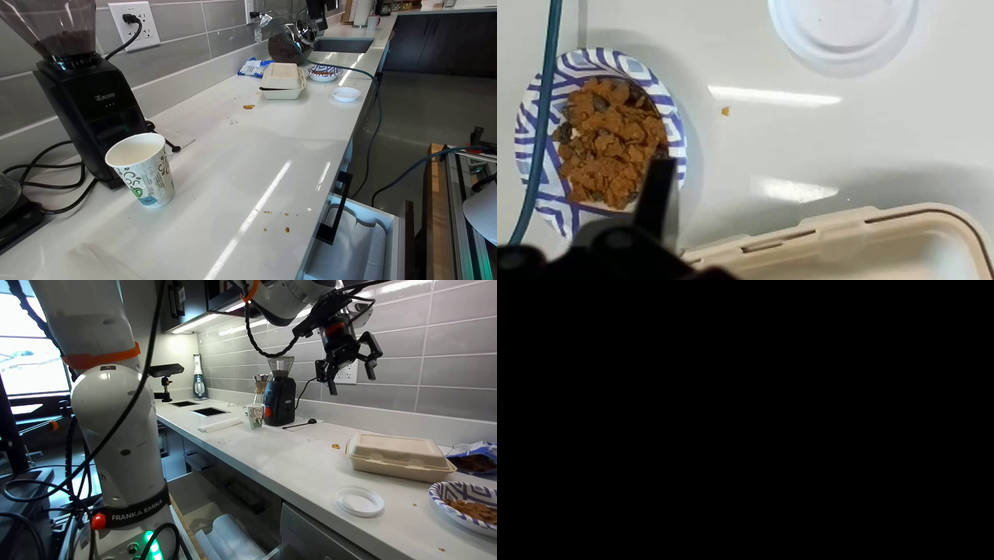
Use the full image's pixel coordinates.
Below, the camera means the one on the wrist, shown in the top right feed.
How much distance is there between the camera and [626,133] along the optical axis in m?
0.450

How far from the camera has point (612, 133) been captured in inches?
17.84

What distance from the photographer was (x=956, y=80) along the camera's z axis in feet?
1.212

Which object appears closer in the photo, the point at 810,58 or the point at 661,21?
the point at 810,58

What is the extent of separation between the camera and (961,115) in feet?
1.217

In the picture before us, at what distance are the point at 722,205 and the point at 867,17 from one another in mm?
168

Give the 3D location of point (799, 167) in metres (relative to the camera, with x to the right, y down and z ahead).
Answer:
(0.036, 0.019, 0.417)

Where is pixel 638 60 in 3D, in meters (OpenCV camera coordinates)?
(-0.076, -0.056, 0.418)

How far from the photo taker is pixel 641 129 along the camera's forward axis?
0.441 meters

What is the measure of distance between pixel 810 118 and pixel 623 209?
166mm

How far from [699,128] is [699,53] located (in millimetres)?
54

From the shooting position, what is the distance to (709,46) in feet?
1.409

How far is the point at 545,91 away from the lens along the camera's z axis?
1.433 ft

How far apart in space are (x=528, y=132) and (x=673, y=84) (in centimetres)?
12.0

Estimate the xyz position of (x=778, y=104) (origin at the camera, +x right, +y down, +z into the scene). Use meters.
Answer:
(0.022, -0.025, 0.415)

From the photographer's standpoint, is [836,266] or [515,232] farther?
[515,232]

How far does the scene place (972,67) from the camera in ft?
1.198

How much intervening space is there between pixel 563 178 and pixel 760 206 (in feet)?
0.540

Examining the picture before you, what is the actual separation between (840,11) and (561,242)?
298 mm

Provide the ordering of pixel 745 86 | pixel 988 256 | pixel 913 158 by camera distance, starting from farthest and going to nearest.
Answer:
pixel 745 86, pixel 913 158, pixel 988 256

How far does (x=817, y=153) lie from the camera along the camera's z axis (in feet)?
1.345

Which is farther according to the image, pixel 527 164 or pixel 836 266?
pixel 527 164

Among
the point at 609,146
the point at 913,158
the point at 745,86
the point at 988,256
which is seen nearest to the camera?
the point at 988,256
